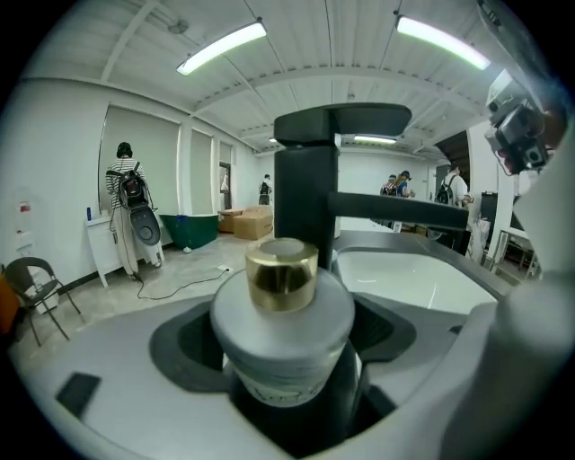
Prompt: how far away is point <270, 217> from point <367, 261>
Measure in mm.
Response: 2912

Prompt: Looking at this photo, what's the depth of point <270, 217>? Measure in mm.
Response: 3108

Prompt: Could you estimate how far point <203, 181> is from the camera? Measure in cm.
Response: 285.8

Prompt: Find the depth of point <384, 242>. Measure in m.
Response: 0.357

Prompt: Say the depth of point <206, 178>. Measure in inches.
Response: 115.3

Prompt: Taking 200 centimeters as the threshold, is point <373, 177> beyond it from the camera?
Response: yes

